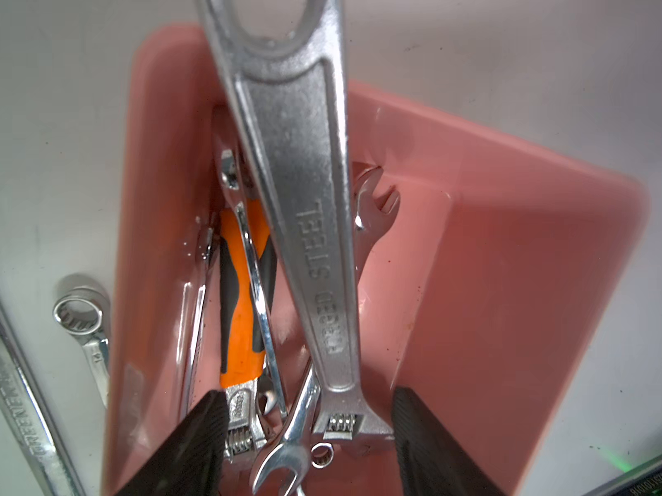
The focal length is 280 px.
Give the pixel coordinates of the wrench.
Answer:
(307,193)

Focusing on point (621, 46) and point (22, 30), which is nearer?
point (22, 30)

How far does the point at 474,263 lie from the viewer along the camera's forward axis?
0.160 meters

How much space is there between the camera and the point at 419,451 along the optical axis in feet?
0.251

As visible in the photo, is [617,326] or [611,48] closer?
[611,48]

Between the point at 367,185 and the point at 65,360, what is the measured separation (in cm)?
18.8

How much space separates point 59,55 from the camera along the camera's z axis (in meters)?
0.113

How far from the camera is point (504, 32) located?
0.162 m

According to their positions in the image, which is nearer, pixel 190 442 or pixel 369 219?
pixel 190 442

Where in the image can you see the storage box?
[500,257]

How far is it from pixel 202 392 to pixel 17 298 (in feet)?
0.343

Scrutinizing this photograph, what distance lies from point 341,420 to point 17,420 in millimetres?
183

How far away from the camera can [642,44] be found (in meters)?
0.185

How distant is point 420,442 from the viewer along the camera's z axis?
0.075 meters

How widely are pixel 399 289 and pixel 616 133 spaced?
0.175m

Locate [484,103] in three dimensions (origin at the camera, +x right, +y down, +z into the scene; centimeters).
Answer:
(9.0, -8.0, 16.9)

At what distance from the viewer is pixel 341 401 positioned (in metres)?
0.151

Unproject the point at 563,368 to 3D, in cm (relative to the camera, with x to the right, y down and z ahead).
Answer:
(9.6, 4.7, 12.2)

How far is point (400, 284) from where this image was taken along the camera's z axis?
18.2 cm
